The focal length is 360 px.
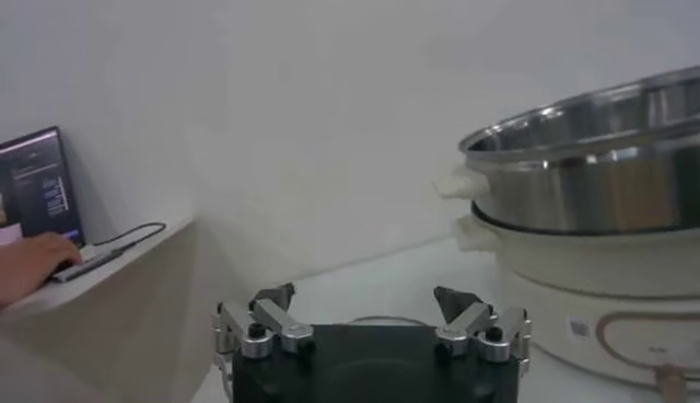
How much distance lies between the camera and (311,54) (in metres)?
0.67

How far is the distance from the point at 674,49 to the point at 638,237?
56.8 cm

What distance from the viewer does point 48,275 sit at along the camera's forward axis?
0.50 m

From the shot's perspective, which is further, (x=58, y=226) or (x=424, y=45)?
(x=58, y=226)

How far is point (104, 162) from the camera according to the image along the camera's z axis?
0.75 m

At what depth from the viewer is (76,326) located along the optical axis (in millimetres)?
849

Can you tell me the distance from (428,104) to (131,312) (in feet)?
2.63

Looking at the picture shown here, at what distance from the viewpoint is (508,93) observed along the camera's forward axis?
2.120 feet

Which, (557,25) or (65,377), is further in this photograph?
(65,377)

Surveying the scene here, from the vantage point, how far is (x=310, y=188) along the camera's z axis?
2.370 ft

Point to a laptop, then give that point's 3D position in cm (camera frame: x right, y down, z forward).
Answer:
(38, 186), at (-64.6, -3.3, 73.5)

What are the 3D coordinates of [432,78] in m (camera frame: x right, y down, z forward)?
(0.147, -0.226, 0.653)

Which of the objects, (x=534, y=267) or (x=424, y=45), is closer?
(x=534, y=267)

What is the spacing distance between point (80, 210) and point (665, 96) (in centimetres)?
102.7

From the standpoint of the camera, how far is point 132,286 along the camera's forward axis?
0.81m

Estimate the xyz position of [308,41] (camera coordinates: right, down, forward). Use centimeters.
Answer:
(-7.9, -29.7, 66.0)

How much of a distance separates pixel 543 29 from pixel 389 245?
477 mm

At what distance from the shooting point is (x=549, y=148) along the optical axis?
0.27 meters
